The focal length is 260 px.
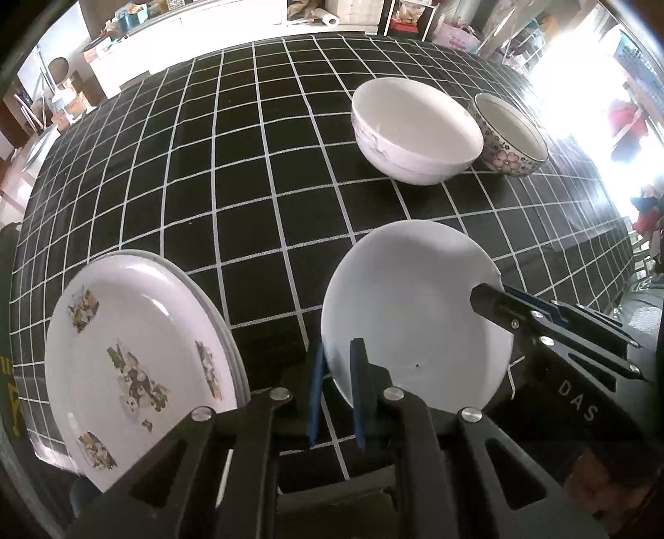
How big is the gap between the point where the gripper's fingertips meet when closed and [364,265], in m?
0.04

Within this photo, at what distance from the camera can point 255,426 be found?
0.200ft

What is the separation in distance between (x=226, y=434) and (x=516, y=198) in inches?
12.76

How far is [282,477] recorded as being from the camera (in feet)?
0.44

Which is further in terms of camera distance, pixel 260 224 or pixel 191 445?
pixel 260 224

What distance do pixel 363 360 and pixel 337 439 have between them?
0.09 metres

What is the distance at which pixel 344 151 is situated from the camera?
21.4cm

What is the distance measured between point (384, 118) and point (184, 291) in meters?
0.21

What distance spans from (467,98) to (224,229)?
1.252ft

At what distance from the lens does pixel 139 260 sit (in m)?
0.13

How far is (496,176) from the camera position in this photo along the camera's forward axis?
0.23 metres

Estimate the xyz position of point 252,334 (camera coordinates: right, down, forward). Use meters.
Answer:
(-0.055, 0.039, 0.162)

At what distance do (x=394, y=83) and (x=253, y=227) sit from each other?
181 millimetres

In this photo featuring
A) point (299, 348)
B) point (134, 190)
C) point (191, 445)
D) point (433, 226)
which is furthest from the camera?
point (134, 190)

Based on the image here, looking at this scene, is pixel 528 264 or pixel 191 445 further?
pixel 528 264

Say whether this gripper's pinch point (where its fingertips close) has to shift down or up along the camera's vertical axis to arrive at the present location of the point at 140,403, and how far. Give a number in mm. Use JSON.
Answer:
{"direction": "down", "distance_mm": 60}

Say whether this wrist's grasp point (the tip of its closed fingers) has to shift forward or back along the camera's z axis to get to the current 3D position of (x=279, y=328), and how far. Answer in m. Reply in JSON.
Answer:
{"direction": "forward", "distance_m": 0.035}

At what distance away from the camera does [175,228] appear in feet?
0.58

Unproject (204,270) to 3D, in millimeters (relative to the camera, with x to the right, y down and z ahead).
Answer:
(-96, -5, 171)

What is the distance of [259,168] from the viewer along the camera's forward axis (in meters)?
0.20

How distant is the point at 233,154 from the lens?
0.665 ft

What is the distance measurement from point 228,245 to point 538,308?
0.20 m

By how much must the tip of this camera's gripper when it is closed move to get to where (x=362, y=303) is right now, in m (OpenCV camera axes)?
(0.016, -0.019, 0.013)

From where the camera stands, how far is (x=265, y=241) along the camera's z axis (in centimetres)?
18.1

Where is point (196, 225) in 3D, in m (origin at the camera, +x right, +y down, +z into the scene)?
(-0.111, -0.041, 0.180)

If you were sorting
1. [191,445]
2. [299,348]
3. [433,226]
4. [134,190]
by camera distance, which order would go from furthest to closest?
[134,190], [299,348], [433,226], [191,445]

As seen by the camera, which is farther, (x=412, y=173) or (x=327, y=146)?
(x=327, y=146)
